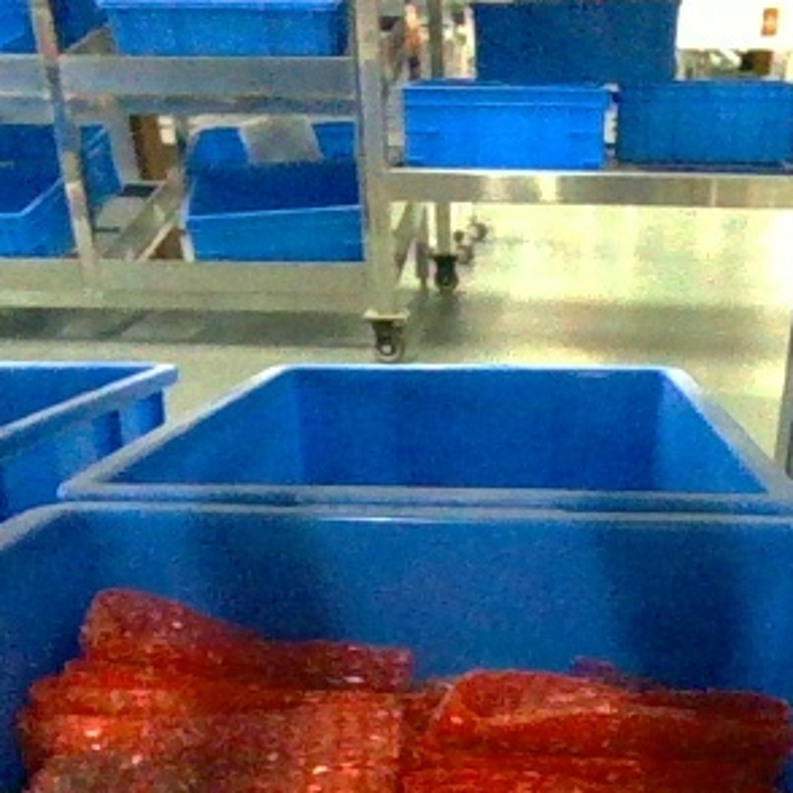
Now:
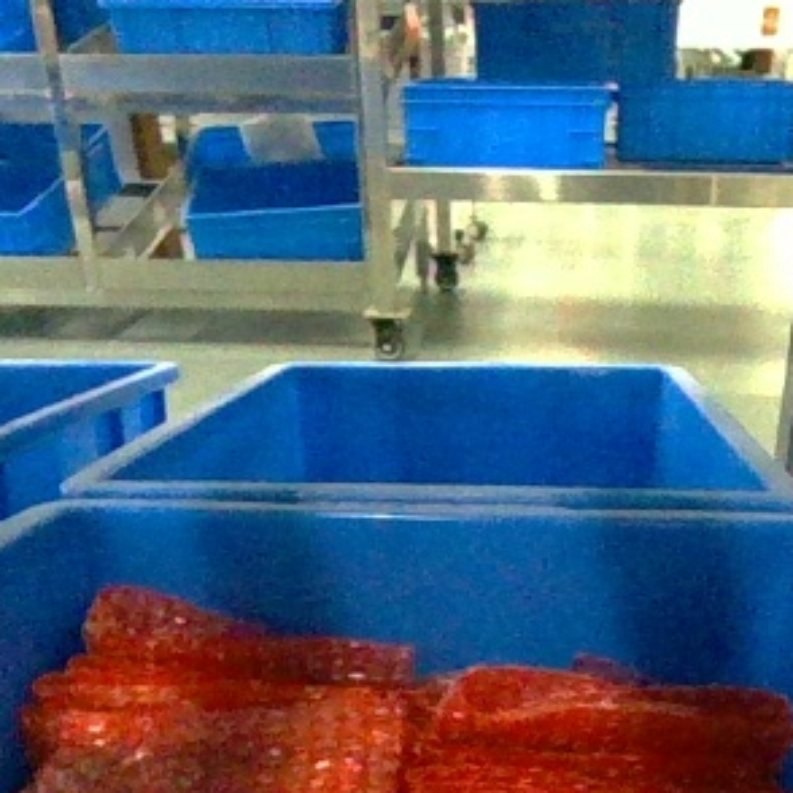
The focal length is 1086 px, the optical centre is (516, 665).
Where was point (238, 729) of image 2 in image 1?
[235, 734]
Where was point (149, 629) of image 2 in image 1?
[147, 633]
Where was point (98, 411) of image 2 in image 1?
[96, 413]
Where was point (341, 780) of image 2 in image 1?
[338, 785]
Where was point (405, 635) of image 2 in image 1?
[404, 638]
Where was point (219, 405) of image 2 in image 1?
[218, 408]
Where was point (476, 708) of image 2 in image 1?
[474, 712]
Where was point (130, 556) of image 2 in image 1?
[128, 560]
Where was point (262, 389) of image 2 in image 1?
[262, 391]
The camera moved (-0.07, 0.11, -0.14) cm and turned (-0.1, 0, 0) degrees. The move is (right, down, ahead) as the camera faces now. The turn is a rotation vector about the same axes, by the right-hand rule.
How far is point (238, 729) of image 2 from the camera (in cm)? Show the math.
Match in image 1: (235, 734)
Lens distortion: small
Corrected for the turn = (235, 734) rotated by (0.1, 0, 0) degrees = (235, 732)
Shift in x = 235 - 238 = -3 px, too small to triangulate
Depth by eye ≈ 40.7 cm
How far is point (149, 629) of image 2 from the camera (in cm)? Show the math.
Match in image 1: (147, 633)
Lens distortion: small
Corrected for the turn = (147, 633) rotated by (0.1, 0, 0) degrees = (147, 631)
Shift in x = 147 - 149 = -2 px, too small to triangulate
Depth by eye ≈ 45.0 cm
